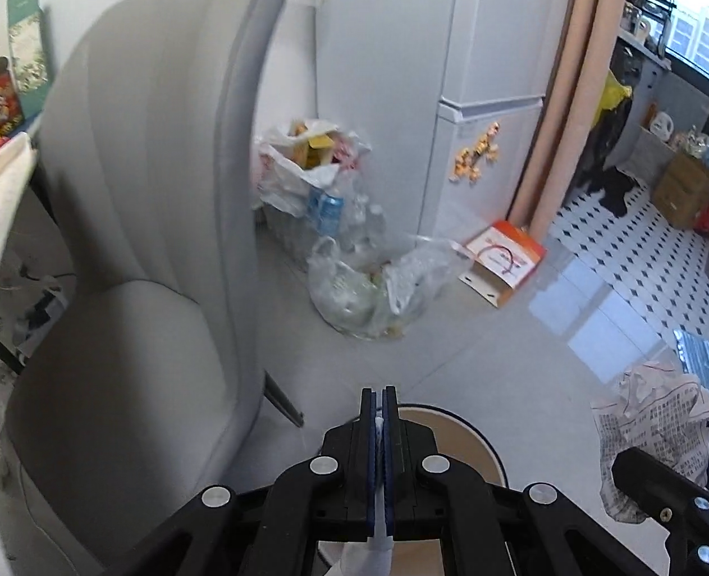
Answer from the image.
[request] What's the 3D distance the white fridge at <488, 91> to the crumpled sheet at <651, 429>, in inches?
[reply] 30.0 inches
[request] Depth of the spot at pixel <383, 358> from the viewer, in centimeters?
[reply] 91.0 centimeters
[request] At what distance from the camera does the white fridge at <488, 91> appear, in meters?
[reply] 0.638 meters
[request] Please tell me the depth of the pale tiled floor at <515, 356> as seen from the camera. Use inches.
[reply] 36.0 inches
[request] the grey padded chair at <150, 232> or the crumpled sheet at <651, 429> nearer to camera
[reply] the crumpled sheet
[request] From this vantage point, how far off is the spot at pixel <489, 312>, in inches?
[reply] 39.8 inches
